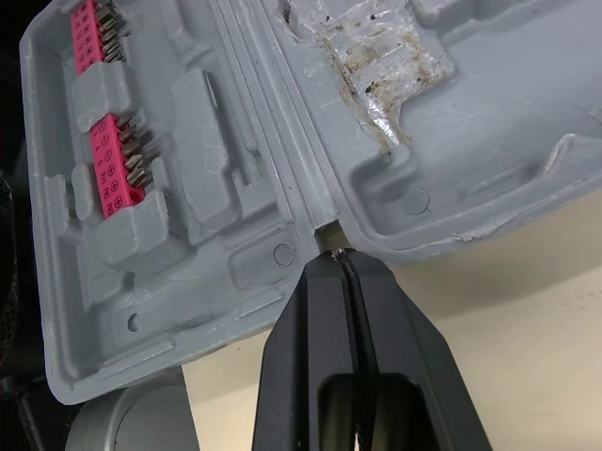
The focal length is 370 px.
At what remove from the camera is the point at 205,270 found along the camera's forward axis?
0.458 feet

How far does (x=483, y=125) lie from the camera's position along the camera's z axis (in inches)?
4.44

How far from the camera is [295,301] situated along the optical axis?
3.00 inches

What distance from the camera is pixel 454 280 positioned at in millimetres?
113

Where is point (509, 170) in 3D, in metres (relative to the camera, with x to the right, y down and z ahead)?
(0.059, -0.016, 0.106)

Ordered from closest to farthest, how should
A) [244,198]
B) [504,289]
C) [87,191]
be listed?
[504,289], [244,198], [87,191]

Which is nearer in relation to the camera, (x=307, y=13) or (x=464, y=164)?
(x=464, y=164)

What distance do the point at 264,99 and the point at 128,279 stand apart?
3.75 inches

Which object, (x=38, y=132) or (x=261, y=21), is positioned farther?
(x=38, y=132)

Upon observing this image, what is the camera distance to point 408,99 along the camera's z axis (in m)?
0.125

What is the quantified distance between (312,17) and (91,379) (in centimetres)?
16.2

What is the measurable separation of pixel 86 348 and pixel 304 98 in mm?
133

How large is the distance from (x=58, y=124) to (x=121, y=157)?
6.4 cm

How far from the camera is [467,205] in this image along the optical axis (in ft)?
0.356

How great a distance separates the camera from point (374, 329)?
65mm

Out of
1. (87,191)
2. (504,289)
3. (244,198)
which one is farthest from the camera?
(87,191)

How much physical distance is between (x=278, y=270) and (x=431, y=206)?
54 millimetres

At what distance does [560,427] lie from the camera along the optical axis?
0.097 meters

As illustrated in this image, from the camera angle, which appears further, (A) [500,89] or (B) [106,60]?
(B) [106,60]

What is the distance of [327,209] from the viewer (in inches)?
4.40

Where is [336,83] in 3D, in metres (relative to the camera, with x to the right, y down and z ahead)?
(0.011, -0.047, 0.122)

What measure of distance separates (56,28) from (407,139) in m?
0.210

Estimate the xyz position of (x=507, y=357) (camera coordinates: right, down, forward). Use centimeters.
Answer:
(5.9, 3.8, 10.5)
